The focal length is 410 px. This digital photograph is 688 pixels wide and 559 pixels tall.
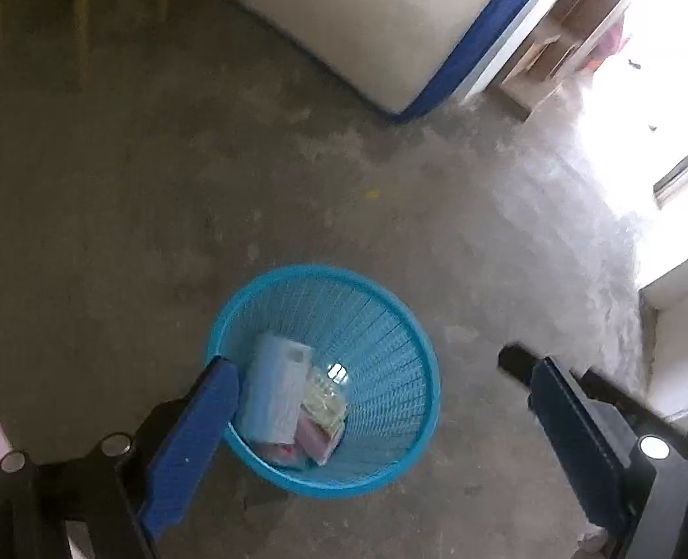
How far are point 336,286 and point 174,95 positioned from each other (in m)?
0.601

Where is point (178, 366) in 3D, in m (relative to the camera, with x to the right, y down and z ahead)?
(-0.234, 0.124, 0.531)

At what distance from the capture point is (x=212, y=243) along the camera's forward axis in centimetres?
64.0

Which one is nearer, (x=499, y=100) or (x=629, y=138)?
(x=499, y=100)

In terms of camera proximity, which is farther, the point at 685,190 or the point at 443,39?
the point at 685,190

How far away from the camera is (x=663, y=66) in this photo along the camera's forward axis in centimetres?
177.7

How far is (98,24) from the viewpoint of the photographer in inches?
30.37

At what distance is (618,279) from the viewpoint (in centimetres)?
108.3

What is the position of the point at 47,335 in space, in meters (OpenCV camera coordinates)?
(-0.429, 0.085, 0.470)

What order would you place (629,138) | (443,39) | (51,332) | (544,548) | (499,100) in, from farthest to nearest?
(629,138)
(499,100)
(443,39)
(544,548)
(51,332)

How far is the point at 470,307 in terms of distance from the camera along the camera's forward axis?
78.6cm

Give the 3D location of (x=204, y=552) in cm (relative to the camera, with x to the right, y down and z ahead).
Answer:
(-18.8, 35.5, 42.1)

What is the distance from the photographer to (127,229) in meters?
0.591

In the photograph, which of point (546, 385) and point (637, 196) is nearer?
point (546, 385)

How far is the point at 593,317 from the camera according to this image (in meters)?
0.938

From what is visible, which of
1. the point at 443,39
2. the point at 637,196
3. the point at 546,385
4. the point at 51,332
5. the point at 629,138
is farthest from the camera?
the point at 629,138

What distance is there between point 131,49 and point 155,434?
3.354 ft

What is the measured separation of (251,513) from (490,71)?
49.72 inches

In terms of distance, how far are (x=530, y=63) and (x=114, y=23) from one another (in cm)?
148.0

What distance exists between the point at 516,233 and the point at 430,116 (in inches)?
16.12

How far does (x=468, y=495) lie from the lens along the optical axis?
59.1 centimetres

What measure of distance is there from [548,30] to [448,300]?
130.4 centimetres

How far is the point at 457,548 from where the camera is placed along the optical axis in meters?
0.537
